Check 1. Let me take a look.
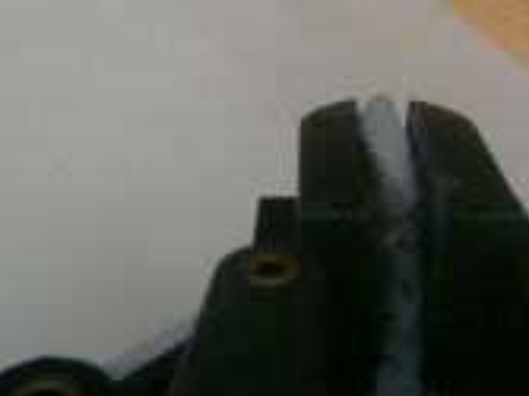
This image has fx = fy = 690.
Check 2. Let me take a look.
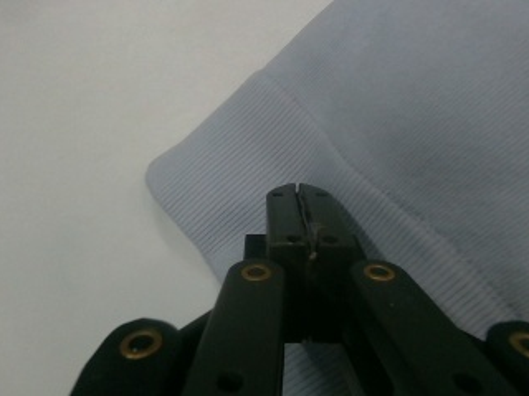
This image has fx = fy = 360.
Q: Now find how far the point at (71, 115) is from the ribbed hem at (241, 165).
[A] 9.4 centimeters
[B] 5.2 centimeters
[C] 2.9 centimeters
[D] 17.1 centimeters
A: A
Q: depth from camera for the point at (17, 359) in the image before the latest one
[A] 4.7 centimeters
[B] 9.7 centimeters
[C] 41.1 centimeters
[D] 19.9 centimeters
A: D
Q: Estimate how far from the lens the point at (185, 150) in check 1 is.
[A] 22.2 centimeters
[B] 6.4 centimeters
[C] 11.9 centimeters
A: A
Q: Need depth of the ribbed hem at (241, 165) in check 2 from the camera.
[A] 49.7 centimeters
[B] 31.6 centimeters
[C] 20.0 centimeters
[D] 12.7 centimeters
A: D
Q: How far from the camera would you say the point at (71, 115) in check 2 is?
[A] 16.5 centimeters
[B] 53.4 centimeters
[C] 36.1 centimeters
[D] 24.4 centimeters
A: A
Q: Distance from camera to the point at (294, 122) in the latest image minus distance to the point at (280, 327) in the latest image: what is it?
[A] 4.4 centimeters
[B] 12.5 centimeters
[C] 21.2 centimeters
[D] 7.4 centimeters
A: D
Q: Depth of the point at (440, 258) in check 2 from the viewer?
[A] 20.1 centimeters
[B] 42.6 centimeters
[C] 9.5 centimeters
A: C
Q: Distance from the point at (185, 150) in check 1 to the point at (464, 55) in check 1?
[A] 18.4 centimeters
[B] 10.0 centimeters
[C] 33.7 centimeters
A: B
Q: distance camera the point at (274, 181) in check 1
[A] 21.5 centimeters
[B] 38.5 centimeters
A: A
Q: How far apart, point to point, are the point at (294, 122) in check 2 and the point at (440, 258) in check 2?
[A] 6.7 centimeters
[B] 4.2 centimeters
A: A
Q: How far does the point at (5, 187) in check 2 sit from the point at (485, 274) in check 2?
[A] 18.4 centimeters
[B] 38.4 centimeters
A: A
